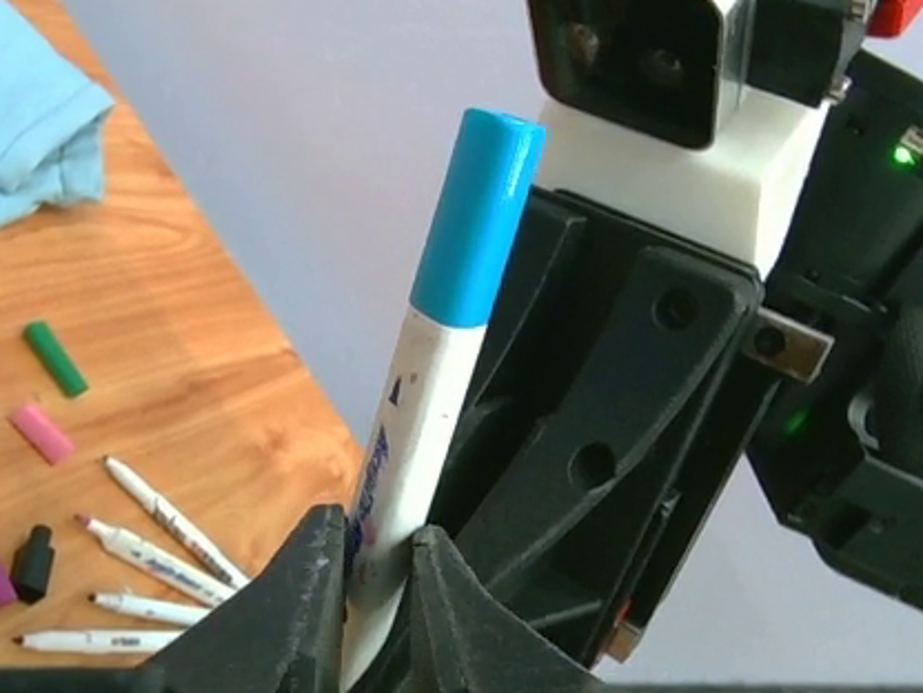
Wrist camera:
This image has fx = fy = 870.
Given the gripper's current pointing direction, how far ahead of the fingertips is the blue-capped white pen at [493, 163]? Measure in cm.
2.3 centimetres.
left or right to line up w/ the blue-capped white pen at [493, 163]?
Right.
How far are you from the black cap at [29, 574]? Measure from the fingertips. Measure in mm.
249 millimetres.
